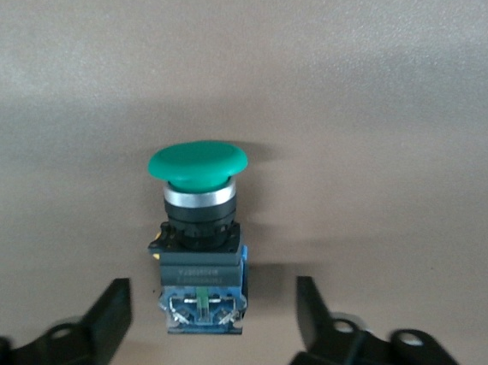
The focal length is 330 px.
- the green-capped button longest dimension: 3.7 cm.
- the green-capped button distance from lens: 12.4 cm.
